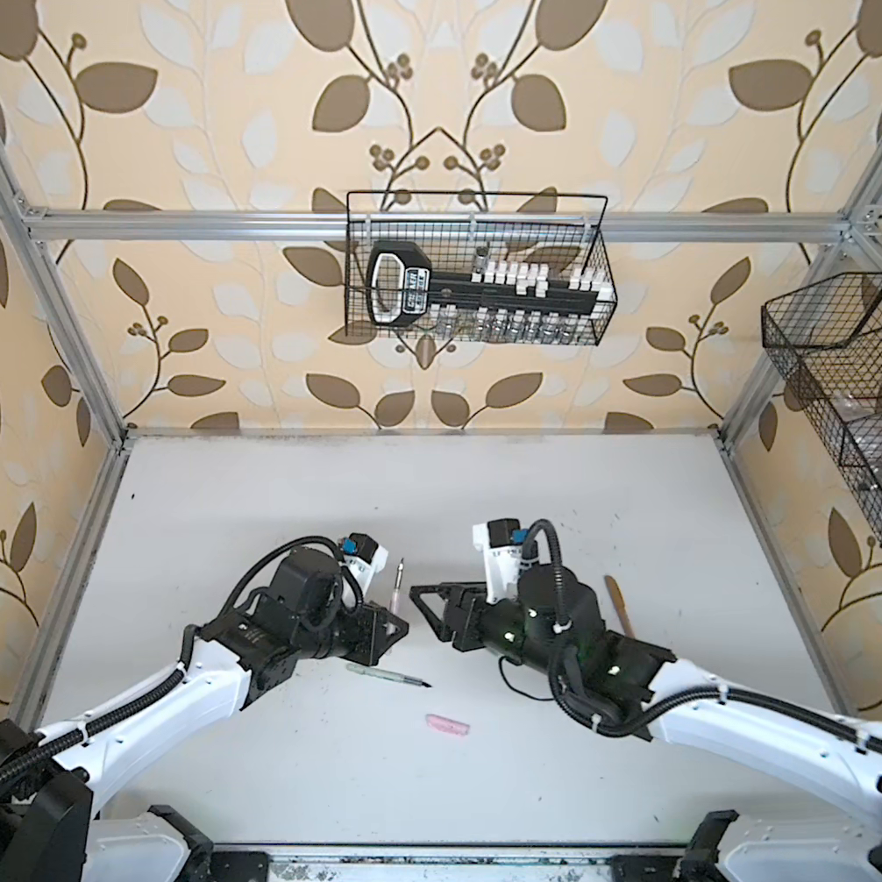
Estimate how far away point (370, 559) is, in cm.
76.1
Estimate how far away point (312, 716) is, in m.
1.22
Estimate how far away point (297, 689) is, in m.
0.91
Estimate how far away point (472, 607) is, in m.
0.68
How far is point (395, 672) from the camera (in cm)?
91.9
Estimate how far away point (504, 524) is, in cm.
69.6
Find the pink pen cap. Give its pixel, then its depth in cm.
(440, 721), 87.6 cm
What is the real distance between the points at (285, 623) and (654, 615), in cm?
60.9
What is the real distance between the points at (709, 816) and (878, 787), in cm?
30.9
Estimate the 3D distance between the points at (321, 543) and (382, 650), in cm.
14.8
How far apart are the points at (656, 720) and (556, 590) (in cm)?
13.6
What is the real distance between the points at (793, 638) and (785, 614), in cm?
4.1
